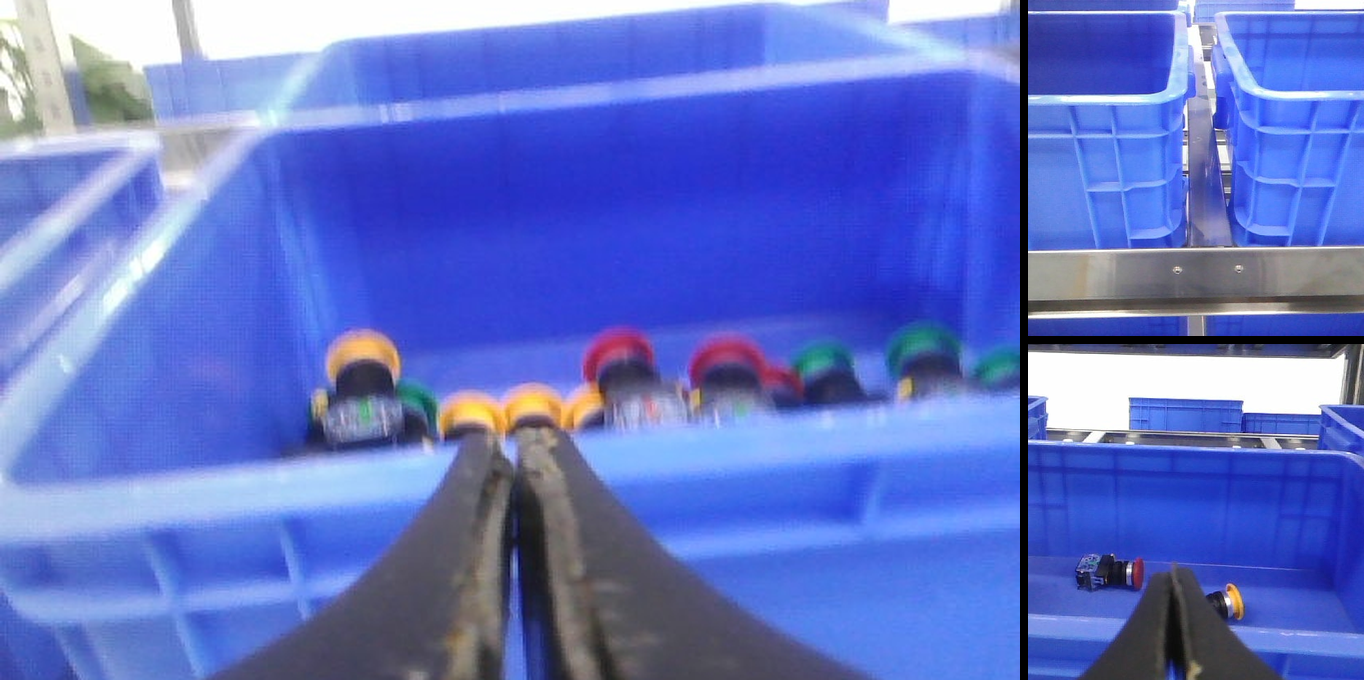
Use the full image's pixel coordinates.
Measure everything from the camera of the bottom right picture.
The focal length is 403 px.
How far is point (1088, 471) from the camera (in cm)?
49.4
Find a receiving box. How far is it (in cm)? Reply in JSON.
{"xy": [1084, 624], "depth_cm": 19.7}
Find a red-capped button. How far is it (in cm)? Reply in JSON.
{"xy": [1110, 572], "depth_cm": 48.0}
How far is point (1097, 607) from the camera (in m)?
0.45
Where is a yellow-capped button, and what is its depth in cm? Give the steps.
Position in the image: (1226, 603)
Edges: (1221, 591), (1237, 620)
Size in the image = √((1237 - 1221)² + (620 - 591)²) = 33 px
Physical size ≈ 3.4 cm
Depth = focal length · physical size / size in the image = 403 · 3.4 / 33 = 41.5 cm
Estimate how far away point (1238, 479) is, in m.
0.49
